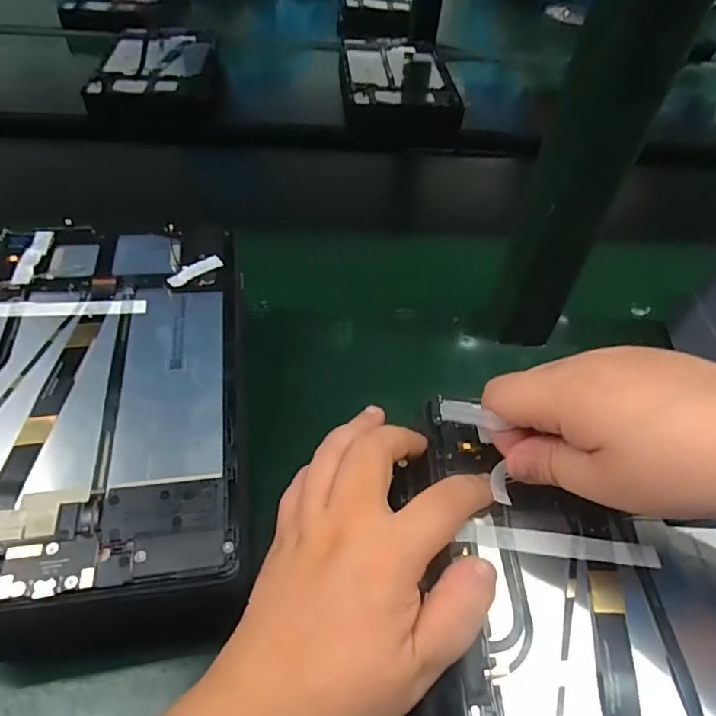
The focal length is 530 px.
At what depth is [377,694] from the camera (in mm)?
181

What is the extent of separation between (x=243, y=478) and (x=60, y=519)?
0.261 feet

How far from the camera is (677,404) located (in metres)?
0.192

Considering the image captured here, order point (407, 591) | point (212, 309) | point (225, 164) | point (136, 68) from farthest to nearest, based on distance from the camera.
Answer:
point (136, 68) > point (225, 164) > point (212, 309) > point (407, 591)

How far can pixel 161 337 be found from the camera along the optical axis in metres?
0.299

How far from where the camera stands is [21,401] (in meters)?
0.262

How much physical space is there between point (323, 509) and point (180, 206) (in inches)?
16.82

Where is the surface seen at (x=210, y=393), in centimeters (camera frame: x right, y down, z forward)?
(-7.8, 1.9, 27.8)

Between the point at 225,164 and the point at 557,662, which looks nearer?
the point at 557,662

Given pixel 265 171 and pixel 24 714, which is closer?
pixel 24 714

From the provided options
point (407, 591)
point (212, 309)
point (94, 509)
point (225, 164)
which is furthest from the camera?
point (225, 164)

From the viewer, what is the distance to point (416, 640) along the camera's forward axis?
0.189 m

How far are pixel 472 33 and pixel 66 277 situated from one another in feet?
4.059

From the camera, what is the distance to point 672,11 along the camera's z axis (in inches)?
9.66

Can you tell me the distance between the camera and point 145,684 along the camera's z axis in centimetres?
25.4

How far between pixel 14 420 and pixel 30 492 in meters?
0.041

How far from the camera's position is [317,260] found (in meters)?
0.628

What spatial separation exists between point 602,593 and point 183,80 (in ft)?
2.390

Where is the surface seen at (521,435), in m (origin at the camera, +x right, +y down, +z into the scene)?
(0.072, 0.034, 0.231)

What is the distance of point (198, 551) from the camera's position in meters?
0.222

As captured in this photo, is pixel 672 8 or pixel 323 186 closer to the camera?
pixel 672 8

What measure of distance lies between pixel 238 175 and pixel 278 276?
120 mm

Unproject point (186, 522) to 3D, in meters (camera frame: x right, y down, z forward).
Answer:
(-0.075, 0.072, 0.229)
